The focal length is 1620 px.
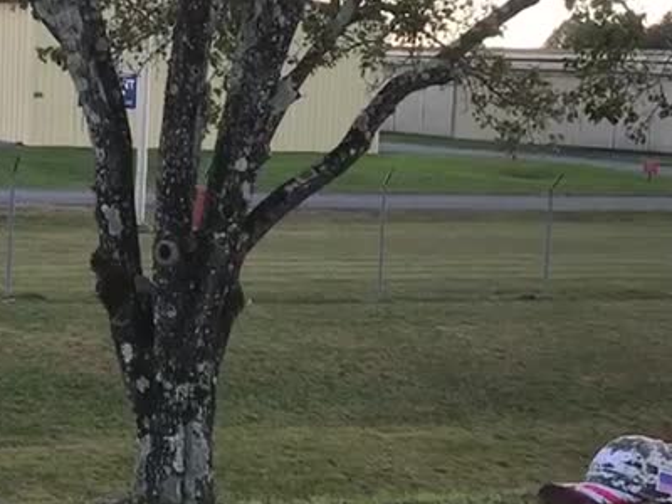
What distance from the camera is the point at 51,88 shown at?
45816 millimetres

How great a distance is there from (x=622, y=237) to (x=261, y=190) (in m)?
8.81

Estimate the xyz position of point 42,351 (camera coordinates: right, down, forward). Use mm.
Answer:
(-2837, 968, 15588)

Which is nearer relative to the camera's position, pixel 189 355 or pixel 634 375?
pixel 189 355

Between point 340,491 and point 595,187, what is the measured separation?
1224 inches

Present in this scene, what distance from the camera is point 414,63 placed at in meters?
11.1

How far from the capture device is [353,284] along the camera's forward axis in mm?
20657

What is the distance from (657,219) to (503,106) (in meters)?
23.3

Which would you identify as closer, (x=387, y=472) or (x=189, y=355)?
(x=189, y=355)

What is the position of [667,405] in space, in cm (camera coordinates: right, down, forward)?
(344, 160, 1703)

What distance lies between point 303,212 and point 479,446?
1582cm

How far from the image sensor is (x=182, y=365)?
32.3ft

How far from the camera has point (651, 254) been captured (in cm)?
2699

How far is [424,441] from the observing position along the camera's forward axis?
48.6 ft

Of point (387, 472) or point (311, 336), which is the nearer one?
point (387, 472)

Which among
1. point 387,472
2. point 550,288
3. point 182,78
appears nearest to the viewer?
point 182,78

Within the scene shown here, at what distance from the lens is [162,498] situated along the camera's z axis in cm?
990

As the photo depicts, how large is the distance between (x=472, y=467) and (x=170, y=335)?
5157 mm

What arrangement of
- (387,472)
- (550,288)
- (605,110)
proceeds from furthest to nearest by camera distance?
(550,288), (387,472), (605,110)

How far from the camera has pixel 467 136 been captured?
7049 cm

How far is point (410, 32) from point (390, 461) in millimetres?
4446

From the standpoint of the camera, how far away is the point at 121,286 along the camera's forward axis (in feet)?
32.7

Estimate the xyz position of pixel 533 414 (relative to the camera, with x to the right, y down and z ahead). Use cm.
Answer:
(196, 161, 1624)
